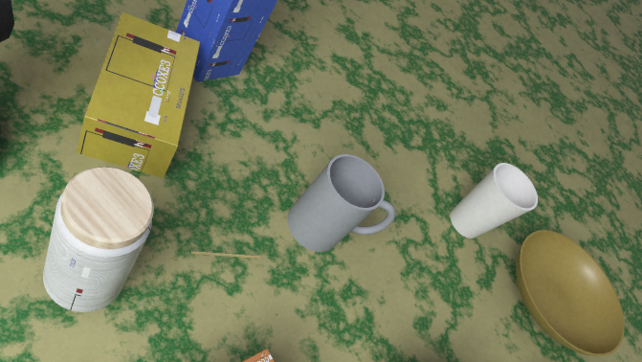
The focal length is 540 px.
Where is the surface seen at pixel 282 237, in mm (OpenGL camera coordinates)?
(-45, -67, -633)

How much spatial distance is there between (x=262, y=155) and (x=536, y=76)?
73.2cm

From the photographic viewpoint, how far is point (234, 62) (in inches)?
28.15

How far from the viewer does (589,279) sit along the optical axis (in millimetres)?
828

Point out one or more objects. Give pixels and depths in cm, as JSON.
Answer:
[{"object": "cup", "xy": [493, 203], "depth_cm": 72.2}, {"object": "mug", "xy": [334, 214], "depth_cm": 58.5}]

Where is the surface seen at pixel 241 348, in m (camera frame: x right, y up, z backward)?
(-0.080, -0.167, -0.535)

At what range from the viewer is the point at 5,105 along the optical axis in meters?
0.555

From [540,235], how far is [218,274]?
0.490m

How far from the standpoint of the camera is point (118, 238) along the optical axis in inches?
15.12

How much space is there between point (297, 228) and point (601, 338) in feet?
1.535

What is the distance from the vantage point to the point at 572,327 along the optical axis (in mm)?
784

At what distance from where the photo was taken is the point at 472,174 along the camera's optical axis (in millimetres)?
875

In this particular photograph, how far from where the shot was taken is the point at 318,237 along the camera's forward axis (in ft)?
2.035

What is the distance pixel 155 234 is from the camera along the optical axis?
55.8cm

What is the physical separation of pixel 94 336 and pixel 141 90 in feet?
0.836
